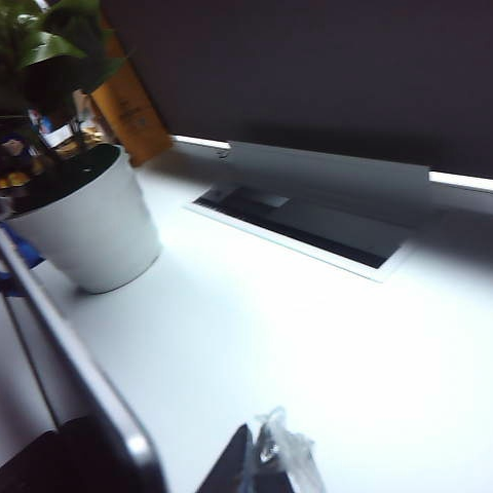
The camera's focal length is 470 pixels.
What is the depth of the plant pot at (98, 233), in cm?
52.6
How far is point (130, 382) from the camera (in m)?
0.443
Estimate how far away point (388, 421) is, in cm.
31.9
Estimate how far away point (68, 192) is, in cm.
57.9
